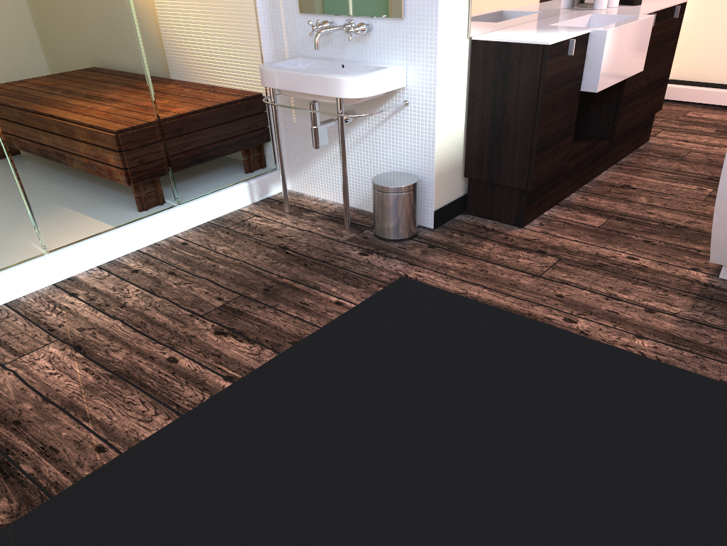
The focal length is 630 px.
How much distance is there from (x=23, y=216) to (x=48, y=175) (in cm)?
20

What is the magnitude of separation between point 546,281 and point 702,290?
0.60 metres

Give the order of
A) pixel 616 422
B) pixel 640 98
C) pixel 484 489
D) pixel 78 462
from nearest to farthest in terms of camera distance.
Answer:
pixel 484 489, pixel 616 422, pixel 78 462, pixel 640 98

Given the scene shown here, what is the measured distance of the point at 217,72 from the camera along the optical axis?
10.1 feet

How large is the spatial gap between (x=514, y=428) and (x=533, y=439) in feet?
0.08

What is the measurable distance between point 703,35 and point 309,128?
11.9 feet

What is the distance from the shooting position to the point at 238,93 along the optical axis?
3218 mm

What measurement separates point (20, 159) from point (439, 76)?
5.75 ft

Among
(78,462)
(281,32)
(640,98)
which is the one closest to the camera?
(78,462)

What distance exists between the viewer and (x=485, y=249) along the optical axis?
2.89 metres

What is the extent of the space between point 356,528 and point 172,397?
1.56 metres

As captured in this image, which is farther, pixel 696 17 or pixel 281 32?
pixel 696 17

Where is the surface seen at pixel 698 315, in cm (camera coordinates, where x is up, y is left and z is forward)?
(-6, -125, 234)

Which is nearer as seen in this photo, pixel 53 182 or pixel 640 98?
pixel 53 182

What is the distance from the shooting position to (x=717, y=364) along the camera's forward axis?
6.83 ft

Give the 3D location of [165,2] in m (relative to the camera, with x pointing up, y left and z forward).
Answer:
(1.30, 0.87, 2.76)

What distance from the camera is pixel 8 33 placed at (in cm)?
233

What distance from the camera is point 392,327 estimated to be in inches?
35.5

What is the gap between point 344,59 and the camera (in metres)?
2.98

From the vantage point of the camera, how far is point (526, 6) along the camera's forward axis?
10.1ft

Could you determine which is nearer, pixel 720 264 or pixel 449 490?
pixel 449 490

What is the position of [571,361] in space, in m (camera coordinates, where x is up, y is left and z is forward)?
(-0.08, -0.27, 0.82)

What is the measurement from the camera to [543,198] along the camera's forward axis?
3.16 metres
